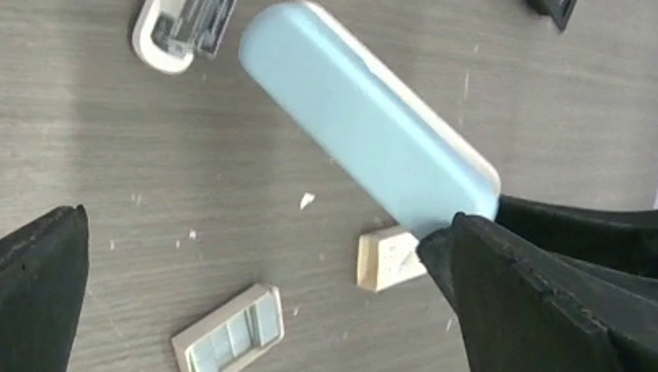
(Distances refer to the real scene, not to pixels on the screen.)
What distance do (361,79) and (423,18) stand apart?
8.14 inches

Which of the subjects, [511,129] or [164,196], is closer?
[164,196]

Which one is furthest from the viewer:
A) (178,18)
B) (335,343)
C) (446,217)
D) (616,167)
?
(616,167)

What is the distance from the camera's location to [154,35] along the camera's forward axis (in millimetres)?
288

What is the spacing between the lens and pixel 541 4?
1.586 feet

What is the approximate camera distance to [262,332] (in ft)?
1.183

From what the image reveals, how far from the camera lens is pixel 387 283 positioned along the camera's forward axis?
0.423 metres

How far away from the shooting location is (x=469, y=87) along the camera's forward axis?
1.549 feet

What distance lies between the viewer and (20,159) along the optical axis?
10.37 inches

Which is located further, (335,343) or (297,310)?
(335,343)

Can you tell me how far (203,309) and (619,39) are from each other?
1.509 feet

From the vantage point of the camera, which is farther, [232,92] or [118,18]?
[232,92]

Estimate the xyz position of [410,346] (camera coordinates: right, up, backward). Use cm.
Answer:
(5.3, -10.6, -48.2)

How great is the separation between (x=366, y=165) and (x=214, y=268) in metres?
0.138

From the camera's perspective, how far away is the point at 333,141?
0.238m

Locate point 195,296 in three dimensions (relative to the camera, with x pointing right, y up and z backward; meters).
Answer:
(-0.065, -0.053, -0.340)

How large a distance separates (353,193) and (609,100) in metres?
0.333

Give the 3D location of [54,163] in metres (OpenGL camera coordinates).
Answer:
(-0.110, 0.009, -0.274)

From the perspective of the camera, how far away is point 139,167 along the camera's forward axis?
0.993 ft

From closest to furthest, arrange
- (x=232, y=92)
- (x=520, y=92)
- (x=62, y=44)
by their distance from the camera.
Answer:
1. (x=62, y=44)
2. (x=232, y=92)
3. (x=520, y=92)

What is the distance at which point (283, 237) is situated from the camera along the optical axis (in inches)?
14.76

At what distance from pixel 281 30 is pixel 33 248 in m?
0.138

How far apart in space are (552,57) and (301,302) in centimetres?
28.7
